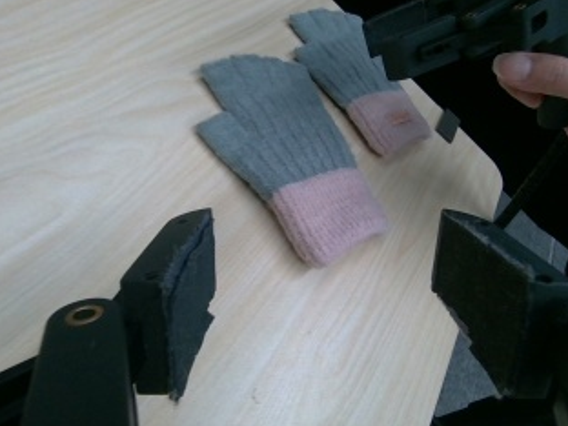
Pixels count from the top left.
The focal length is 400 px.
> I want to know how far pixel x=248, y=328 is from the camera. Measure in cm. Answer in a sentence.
Looking through the camera, pixel x=248, y=328 is about 20.7 cm away.
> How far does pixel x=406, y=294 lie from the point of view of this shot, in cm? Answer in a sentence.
In camera coordinates, pixel x=406, y=294 has a depth of 26.9 cm.
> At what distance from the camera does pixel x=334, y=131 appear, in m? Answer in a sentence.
In this image, the depth of pixel x=334, y=131 is roughly 0.289 m.
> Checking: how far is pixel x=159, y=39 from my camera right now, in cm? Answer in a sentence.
Pixel x=159, y=39 is at a depth of 26.7 cm.
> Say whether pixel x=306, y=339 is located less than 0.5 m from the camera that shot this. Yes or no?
yes
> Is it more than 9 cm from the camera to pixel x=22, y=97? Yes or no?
yes
